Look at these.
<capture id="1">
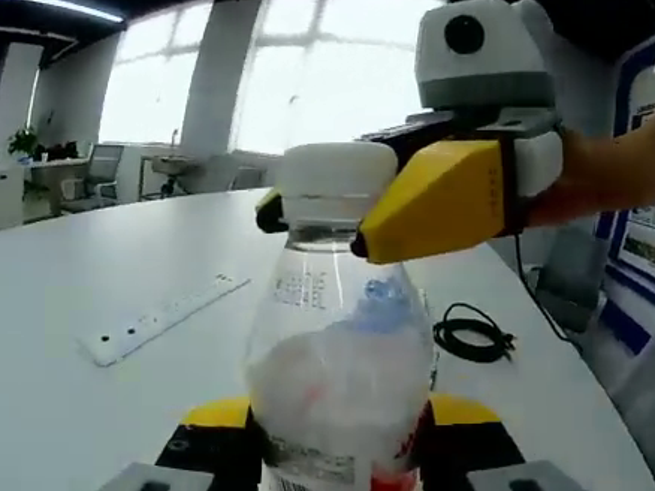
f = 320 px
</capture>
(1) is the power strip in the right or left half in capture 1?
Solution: left
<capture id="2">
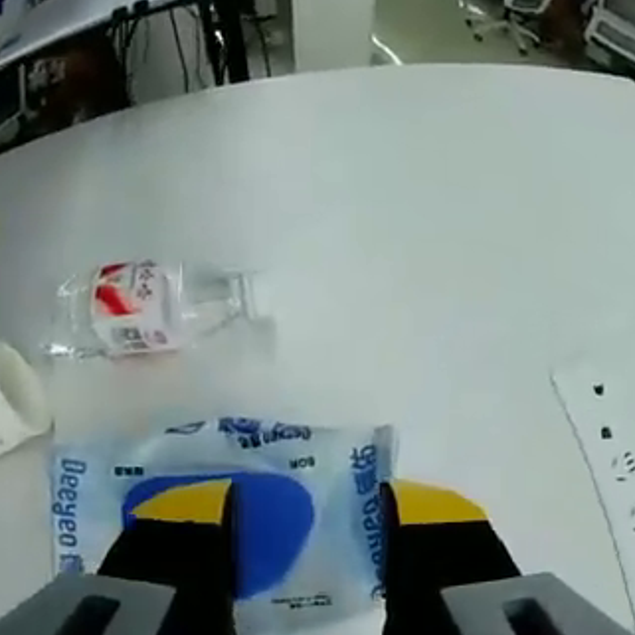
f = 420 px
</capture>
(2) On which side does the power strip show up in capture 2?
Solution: right
